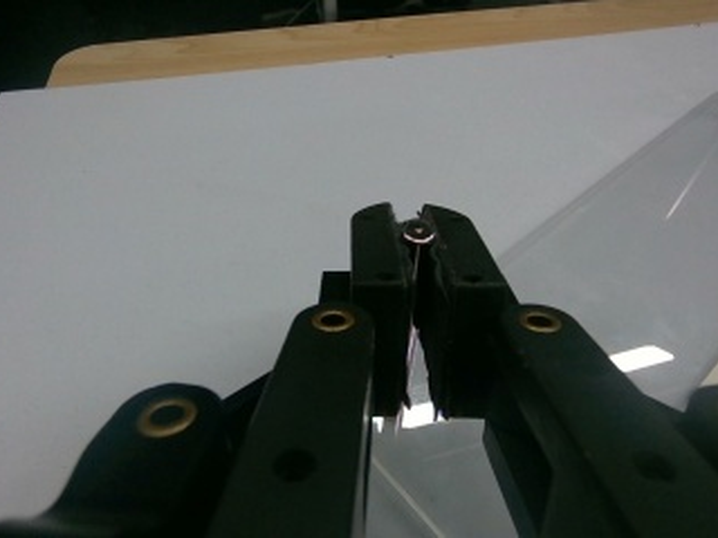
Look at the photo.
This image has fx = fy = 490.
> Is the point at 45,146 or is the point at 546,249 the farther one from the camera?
The point at 45,146.
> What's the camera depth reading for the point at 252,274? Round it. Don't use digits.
Seventeen centimetres.
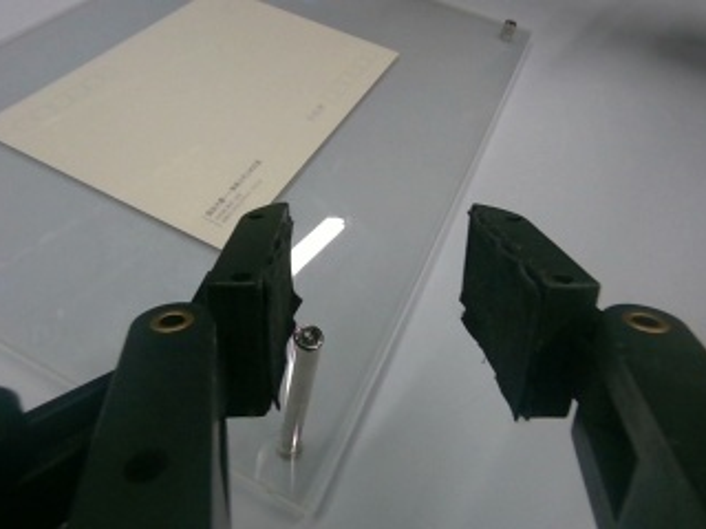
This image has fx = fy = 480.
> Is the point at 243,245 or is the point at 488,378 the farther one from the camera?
The point at 488,378.
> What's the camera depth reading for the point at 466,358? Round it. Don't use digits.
Seventeen centimetres.
